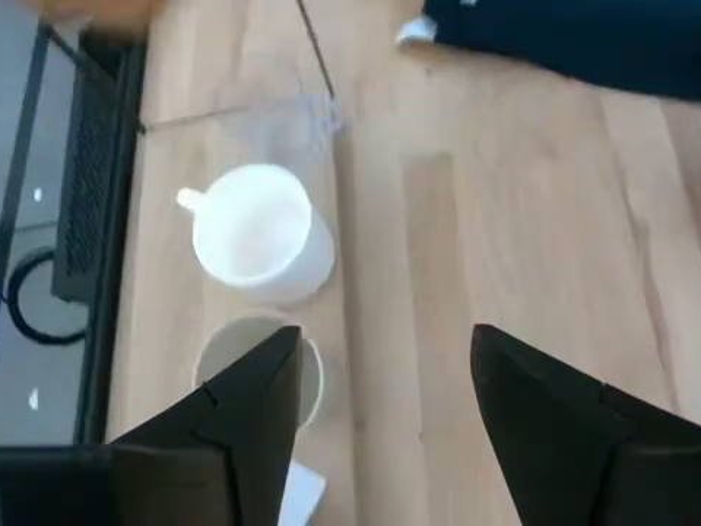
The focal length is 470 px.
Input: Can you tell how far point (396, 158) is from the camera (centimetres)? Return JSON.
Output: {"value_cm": 46.8}
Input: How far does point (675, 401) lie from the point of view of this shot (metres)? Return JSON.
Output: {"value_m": 0.357}
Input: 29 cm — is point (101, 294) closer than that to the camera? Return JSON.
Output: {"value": false}
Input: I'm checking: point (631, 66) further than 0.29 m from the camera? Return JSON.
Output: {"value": true}
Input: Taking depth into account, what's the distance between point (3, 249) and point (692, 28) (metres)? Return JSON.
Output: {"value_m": 1.954}
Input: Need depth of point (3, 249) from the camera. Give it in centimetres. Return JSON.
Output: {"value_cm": 163.3}
